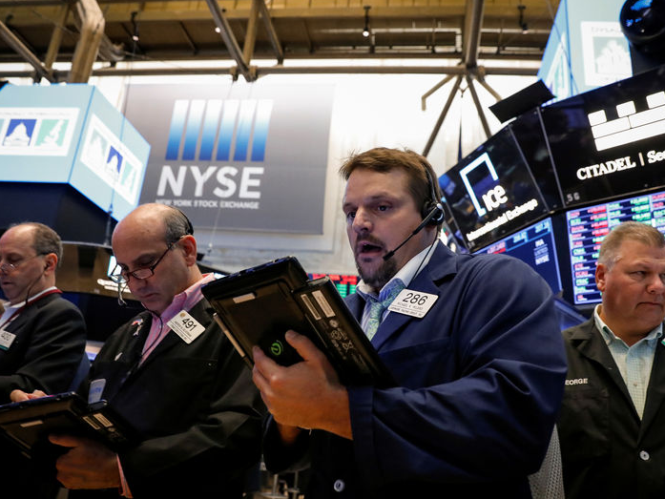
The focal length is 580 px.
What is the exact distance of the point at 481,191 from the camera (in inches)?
206

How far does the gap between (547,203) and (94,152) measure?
16.0ft

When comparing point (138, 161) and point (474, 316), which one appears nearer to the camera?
point (474, 316)

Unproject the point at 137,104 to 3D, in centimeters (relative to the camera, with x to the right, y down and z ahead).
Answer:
(-342, -255, 1025)

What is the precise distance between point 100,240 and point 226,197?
2.76 meters

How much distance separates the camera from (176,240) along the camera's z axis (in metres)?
2.40

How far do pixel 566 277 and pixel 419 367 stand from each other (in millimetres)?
3397

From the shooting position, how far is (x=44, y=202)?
6203 mm

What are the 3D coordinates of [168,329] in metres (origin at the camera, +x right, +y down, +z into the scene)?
(-0.63, 0.31, 2.22)

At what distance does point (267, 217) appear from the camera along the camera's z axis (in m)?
9.05

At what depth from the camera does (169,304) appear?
7.66ft

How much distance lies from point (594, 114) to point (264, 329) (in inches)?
147

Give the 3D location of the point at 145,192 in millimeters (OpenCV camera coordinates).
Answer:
(-3074, -941, 9595)

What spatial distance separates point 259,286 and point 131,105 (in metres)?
10.1

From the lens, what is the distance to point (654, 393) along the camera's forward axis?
7.03 ft

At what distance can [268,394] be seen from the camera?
1.23m

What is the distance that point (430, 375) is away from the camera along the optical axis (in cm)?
135

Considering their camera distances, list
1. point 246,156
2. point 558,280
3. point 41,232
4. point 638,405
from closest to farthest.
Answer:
1. point 638,405
2. point 41,232
3. point 558,280
4. point 246,156

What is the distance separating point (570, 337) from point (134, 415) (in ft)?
5.86

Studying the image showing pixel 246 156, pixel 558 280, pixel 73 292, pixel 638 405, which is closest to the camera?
pixel 638 405

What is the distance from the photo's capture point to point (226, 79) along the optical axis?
10561mm

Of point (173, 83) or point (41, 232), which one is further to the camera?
point (173, 83)

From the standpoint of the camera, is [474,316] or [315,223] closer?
[474,316]
